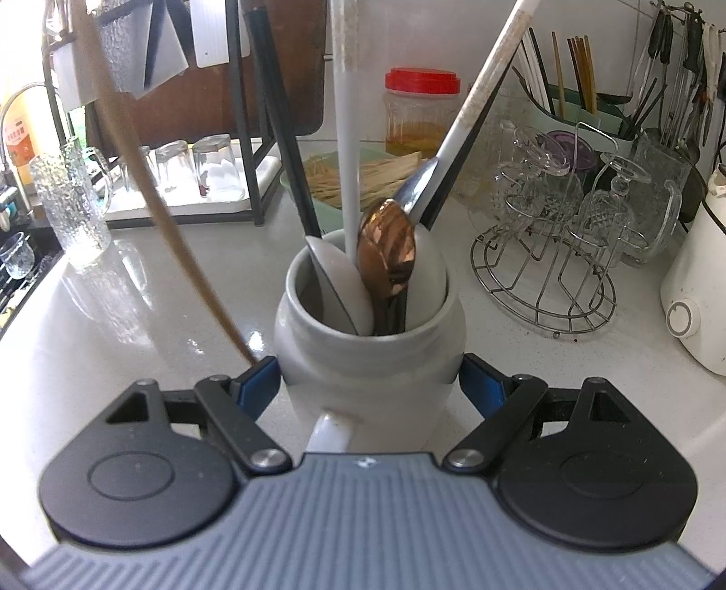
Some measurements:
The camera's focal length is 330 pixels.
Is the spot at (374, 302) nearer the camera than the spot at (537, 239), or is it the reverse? The spot at (374, 302).
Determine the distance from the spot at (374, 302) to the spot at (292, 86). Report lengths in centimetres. 36.5 cm.
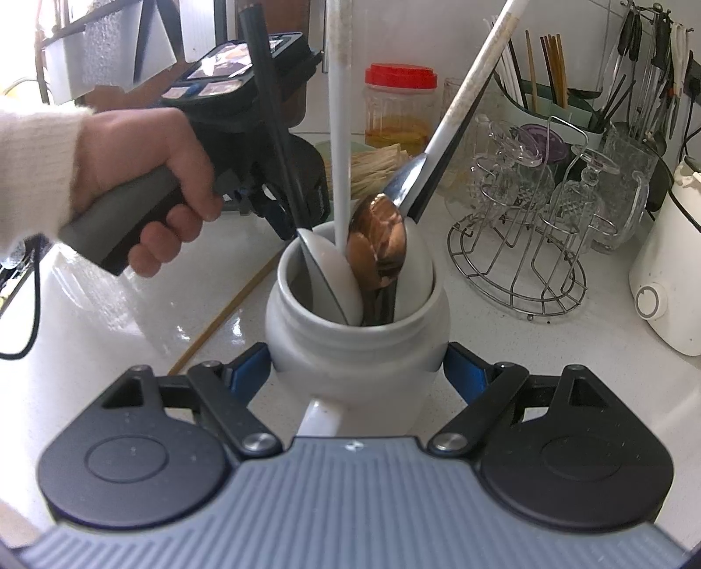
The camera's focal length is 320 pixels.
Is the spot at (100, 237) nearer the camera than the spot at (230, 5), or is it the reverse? The spot at (100, 237).
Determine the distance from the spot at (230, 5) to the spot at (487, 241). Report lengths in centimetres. 38.9 cm.
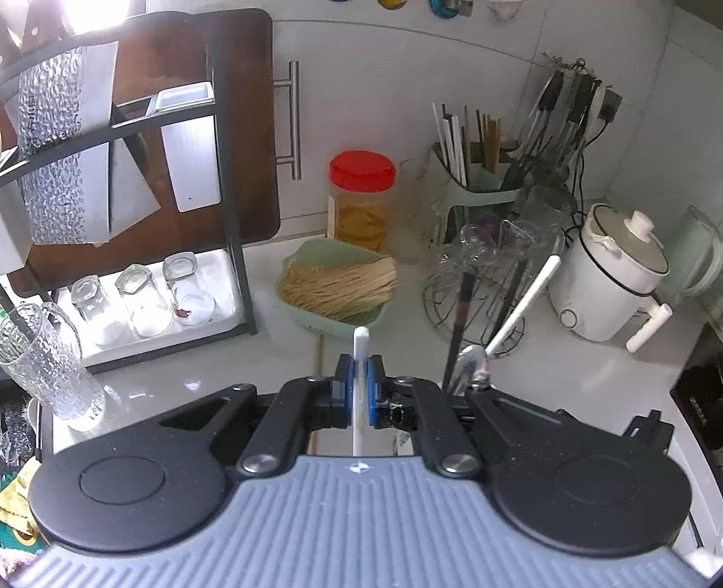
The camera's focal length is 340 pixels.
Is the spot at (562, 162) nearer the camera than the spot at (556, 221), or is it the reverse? The spot at (556, 221).
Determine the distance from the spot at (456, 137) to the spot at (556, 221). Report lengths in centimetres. 21.7 cm.
